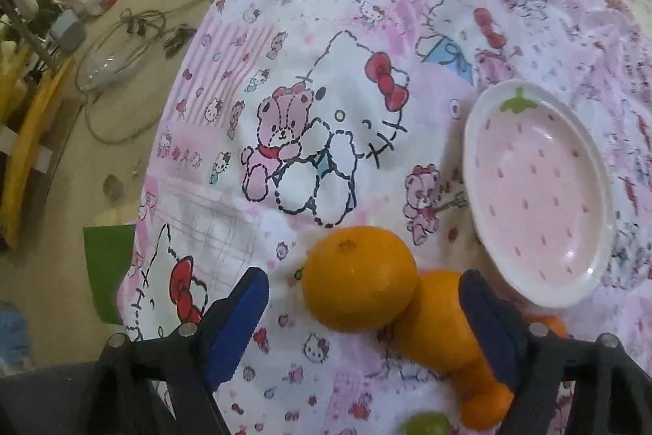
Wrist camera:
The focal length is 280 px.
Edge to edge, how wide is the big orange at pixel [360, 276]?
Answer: The span of the big orange at pixel [360, 276] from edge to edge is 0.061m.
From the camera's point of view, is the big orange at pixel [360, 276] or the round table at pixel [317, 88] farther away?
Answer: Of the round table at pixel [317, 88] and the big orange at pixel [360, 276], the one farther from the camera is the round table.
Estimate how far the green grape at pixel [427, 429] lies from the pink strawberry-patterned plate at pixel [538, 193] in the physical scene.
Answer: From the pink strawberry-patterned plate at pixel [538, 193] to the green grape at pixel [427, 429] it is 0.212m.
